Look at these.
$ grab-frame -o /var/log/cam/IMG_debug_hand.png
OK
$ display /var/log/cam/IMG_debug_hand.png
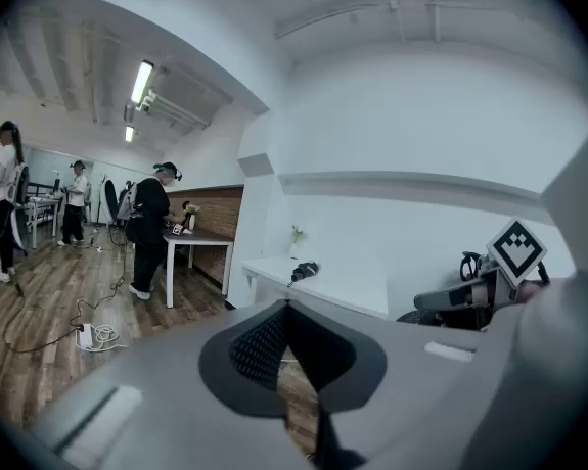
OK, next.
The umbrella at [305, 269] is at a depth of 0.800 m.
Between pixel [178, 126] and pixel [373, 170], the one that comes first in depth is pixel [373, 170].
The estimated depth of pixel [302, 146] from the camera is 1.222 m.
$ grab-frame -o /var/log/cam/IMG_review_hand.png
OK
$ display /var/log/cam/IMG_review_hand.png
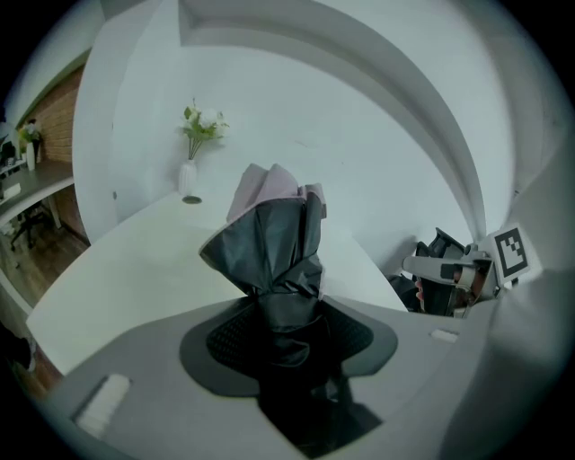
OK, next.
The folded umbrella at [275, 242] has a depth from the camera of 0.098 m.
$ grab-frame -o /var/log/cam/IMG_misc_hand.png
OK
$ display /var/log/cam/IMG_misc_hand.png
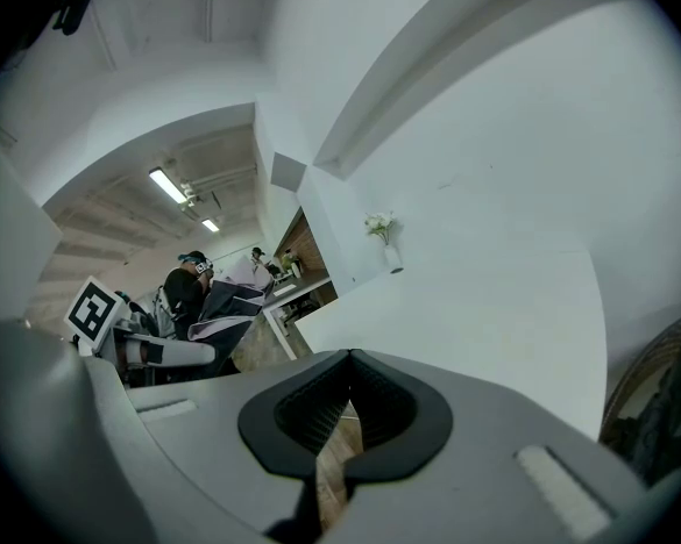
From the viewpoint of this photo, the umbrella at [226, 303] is 0.221 m away.
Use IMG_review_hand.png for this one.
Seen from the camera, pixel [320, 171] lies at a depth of 0.482 m.
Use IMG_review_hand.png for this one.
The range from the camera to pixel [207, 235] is 0.298 m.
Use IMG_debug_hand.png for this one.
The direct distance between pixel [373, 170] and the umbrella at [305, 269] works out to 0.783 m.
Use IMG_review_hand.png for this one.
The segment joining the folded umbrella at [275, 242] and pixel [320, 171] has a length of 0.467 m.
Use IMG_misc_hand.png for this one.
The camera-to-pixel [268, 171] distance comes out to 1.150 m.
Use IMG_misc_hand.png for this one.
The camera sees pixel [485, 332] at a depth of 0.245 m.
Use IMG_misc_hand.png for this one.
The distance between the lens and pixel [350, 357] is 0.102 m.
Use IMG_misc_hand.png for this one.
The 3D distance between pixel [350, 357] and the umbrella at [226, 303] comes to 0.203 m.
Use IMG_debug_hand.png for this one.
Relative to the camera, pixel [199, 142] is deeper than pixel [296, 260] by 1.286 m.
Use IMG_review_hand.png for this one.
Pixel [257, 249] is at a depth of 0.096 m.
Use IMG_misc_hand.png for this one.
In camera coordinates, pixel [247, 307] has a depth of 0.235 m.
